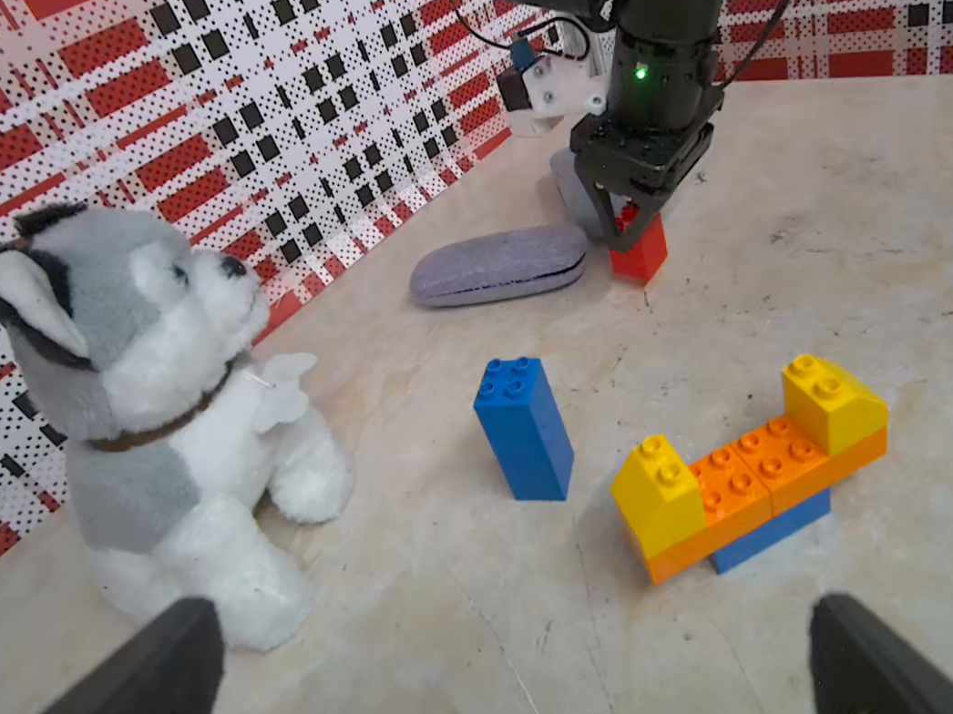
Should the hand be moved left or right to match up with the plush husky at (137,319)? Left
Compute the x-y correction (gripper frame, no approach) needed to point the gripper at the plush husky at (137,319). 0.174 m left; 0.057 m down
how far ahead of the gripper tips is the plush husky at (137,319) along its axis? Approx. 0.187 m
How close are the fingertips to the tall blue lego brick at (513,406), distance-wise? Approx. 0.223 m
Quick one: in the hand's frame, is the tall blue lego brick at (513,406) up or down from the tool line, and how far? 0.111 m down
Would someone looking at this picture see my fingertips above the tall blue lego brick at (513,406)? No
